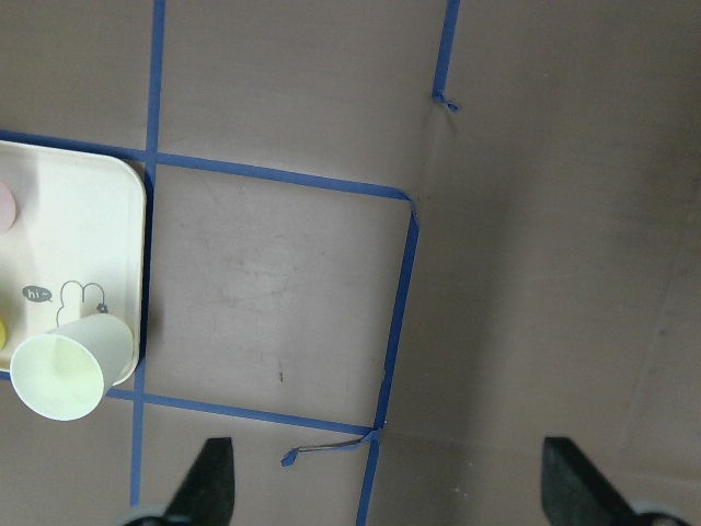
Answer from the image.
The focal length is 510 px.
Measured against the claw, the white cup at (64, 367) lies left.
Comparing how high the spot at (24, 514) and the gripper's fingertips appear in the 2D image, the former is lower.
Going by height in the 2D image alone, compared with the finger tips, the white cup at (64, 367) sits higher.
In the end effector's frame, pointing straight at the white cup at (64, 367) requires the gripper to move down.
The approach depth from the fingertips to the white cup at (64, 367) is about 29.7 centimetres.
